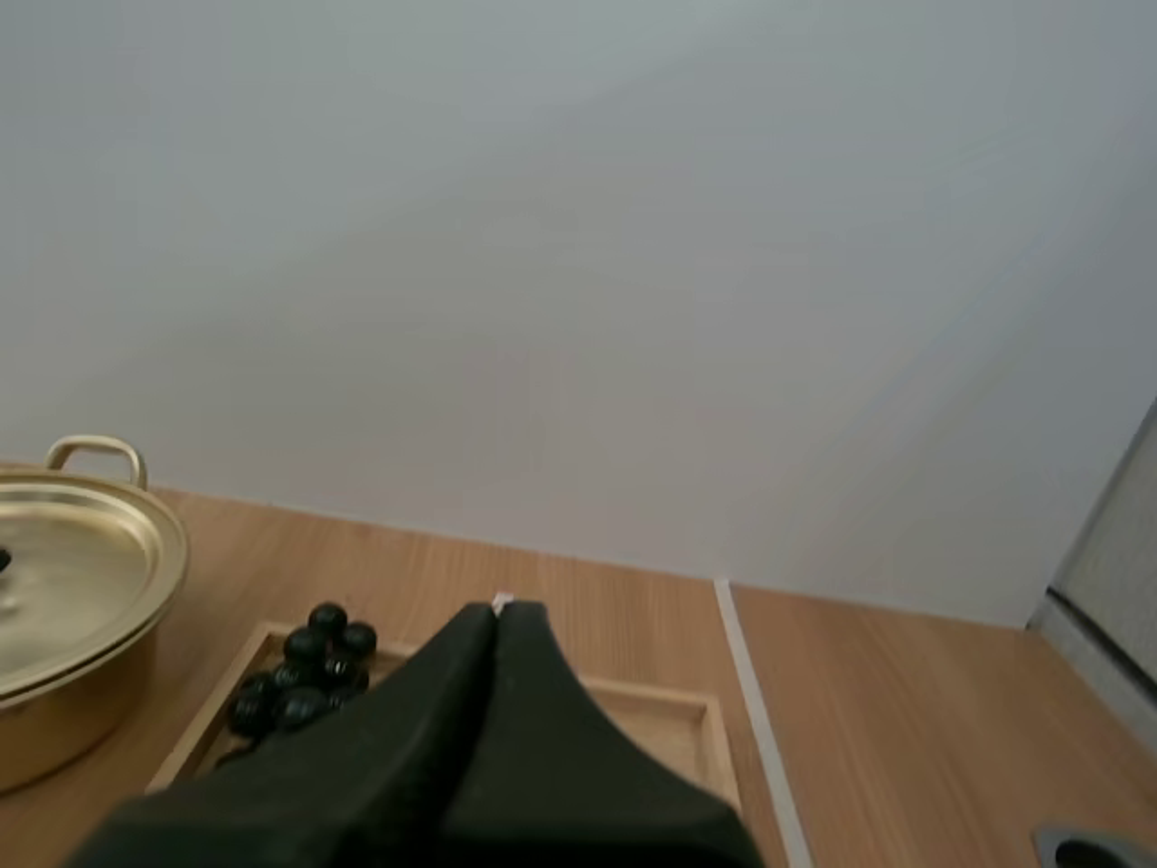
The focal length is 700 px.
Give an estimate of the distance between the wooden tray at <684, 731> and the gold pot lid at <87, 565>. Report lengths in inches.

About 12.5 inches apart.

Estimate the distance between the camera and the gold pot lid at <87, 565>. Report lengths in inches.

That's 13.1 inches.

